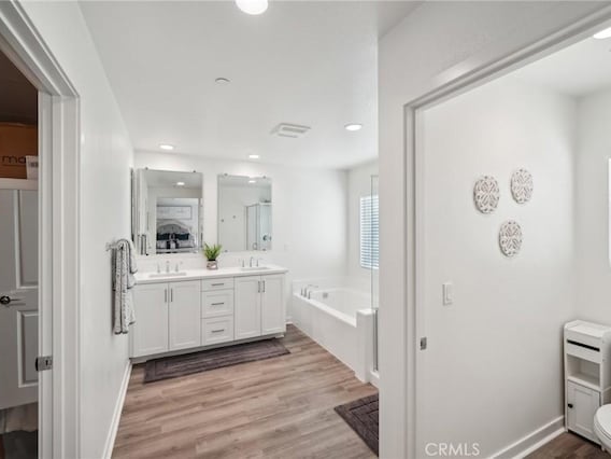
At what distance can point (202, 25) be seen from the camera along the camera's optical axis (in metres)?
1.42

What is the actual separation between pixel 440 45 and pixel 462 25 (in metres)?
0.10

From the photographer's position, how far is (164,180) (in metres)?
3.88

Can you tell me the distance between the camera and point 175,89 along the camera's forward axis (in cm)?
208

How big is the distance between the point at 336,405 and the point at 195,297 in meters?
1.94

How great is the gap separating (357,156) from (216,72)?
2610 millimetres

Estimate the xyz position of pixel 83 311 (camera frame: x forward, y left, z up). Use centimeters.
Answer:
(136, 102, -38)

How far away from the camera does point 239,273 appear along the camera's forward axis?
3724 millimetres

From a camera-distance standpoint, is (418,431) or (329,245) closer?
(418,431)

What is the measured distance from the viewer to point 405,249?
57.1 inches

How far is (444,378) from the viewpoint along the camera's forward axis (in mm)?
1645

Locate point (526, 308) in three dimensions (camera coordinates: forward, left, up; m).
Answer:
(2.01, -1.46, -0.53)

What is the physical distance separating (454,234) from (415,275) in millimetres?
422

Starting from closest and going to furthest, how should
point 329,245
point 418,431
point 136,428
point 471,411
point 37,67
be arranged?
point 37,67, point 418,431, point 471,411, point 136,428, point 329,245

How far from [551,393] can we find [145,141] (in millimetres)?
4291

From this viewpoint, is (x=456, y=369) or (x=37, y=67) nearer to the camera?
(x=37, y=67)

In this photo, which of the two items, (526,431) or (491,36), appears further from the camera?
(526,431)

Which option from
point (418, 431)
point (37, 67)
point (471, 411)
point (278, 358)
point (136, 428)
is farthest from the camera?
point (278, 358)

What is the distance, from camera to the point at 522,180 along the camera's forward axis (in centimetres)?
196

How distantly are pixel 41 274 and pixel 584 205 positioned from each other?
333 cm

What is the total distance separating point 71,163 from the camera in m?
1.26

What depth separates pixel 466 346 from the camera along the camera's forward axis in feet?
5.68

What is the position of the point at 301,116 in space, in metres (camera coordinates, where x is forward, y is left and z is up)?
(2.62, 0.04, 0.98)
